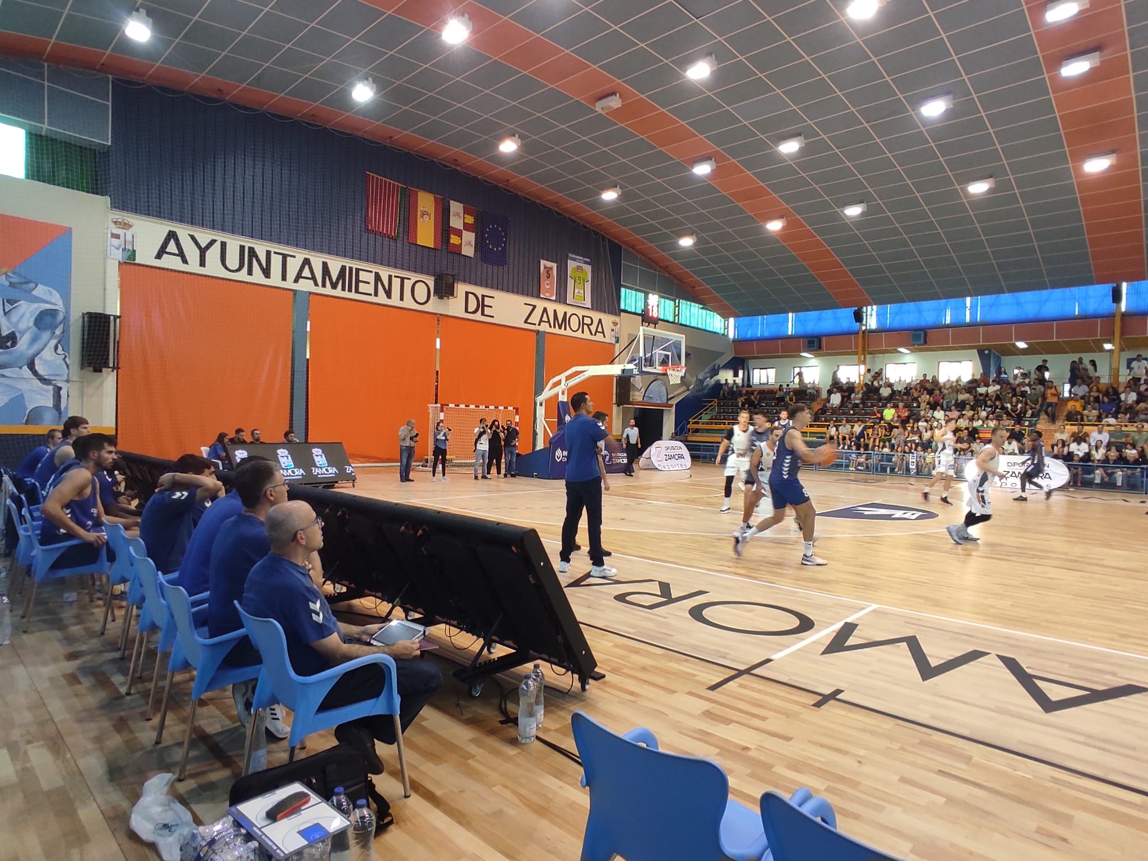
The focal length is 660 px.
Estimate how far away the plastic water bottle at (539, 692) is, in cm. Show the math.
Edges: (536, 662), (541, 727)
Actual size ≈ 33.3 cm
Apparent size = √((541 - 536)² + (727 - 662)²) = 65 px
Depth = focal length × actual size / apparent size = 660 × 33.3 / 65 = 338.1 cm
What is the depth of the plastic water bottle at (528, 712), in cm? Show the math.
Edges: (527, 673), (527, 743)
Actual size ≈ 34.8 cm
Apparent size = 743 - 673 = 70 px
Depth = focal length × actual size / apparent size = 660 × 34.8 / 70 = 328.1 cm
